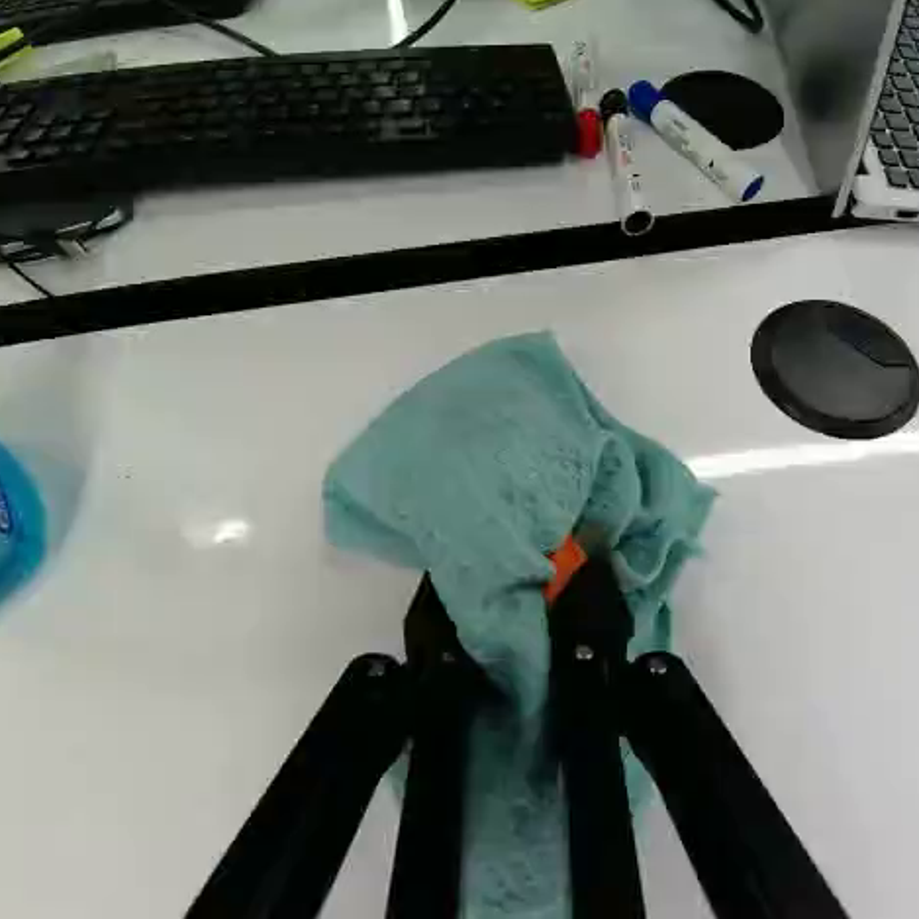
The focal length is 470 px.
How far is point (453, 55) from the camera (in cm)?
32.3
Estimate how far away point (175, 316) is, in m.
0.282
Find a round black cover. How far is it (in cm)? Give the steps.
Location: (831, 365)
Edge pixels: (757, 330), (916, 409)
Apparent span = sqrt((916 - 757)^2 + (409 - 330)^2) = 178 px
Real span: about 9.0 cm
Distance = focal length * real span / apparent span = 470 * 9.0 / 178 = 23.8 cm
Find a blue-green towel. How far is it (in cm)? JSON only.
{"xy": [496, 459], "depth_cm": 12.5}
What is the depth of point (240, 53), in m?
0.365
